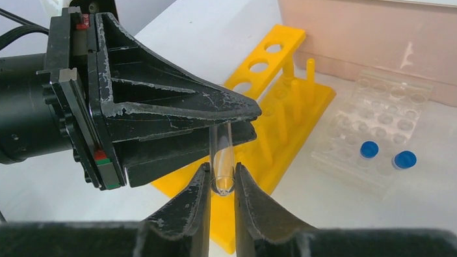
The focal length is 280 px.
Input: I need to center on the pink bin at pixel <414, 28>. Shift left or right?
Output: right
Input: Work out how far the pink bin at pixel <414, 28> is from the camera's viewpoint.
Output: 24.9 centimetres
